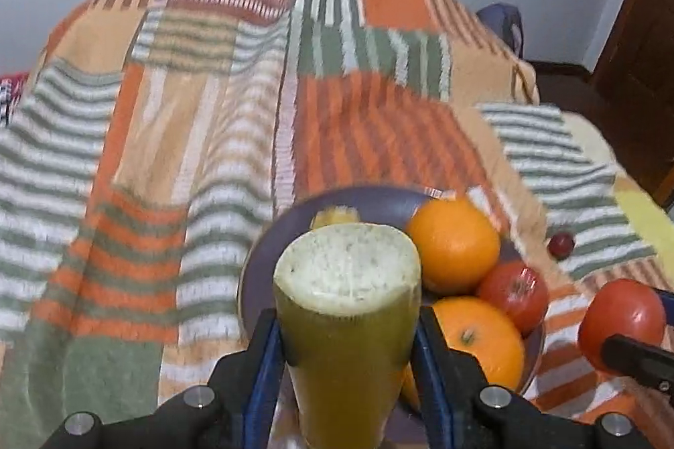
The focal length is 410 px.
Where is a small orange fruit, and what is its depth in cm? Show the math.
Position in the image: (457, 242)
Opposite edges: (440, 199), (471, 290)
Size in pixels = sqrt((471 - 440)^2 + (290 - 199)^2) = 96 px
Actual size ≈ 6.2 cm
Depth = focal length * actual size / size in pixels = 410 * 6.2 / 96 = 26.5 cm
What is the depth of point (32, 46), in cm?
100.7
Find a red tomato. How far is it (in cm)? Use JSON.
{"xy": [514, 288], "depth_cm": 22.5}
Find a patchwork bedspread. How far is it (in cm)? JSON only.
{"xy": [59, 239], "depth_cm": 25.8}
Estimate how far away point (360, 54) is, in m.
0.471
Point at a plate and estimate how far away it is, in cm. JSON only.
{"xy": [390, 206], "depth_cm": 30.9}
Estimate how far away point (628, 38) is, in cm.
166.0
